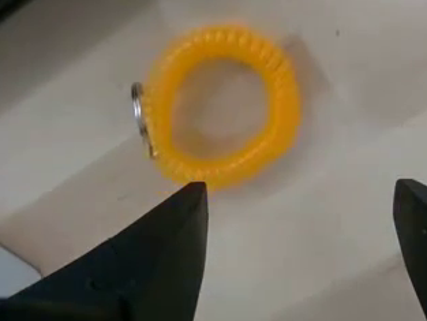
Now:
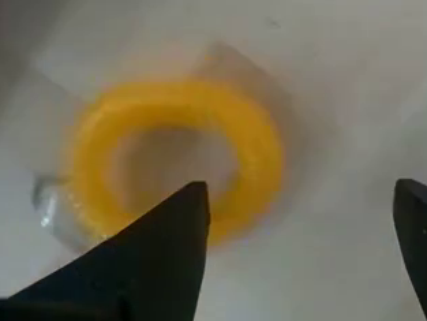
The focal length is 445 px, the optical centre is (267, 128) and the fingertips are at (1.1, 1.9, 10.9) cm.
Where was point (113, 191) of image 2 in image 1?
[173, 118]
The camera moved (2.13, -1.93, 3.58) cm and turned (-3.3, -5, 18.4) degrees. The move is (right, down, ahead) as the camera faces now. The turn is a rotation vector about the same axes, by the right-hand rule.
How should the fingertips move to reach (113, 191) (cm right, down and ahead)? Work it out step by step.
In image 1: (173, 118)
Lens distortion: small
Without the rotation = (173, 118) rotated by (3.3, 5, -18.4) degrees = (210, 117)
Shift in x = 210 - 113 = 97 px
Pixels from centre = 210 - 267 = -57 px
Depth = (focal length * move right - pixels from centre * move ahead) / shift = (445 * 2.13 - (-57) * 3.58) / 97 = (947.85 - (-204.06)) / 97 = 1151.91 / 97 = 11.9 cm
Right of the camera = (x - centre x) * depth / focal length = (113 - 267) * 11.9 / 445 = -4.1 cm
Down from the camera = (y - centre y) * depth / focal length = (191 - 128) * 11.9 / 445 = 1.7 cm
Offset = (right, down, depth) - fingertips = (-4.1, 1.7, 11.9) - (1.1, 1.9, 10.9) = (-5.2, -0.2, 1.0) cm
Between the fingers? no
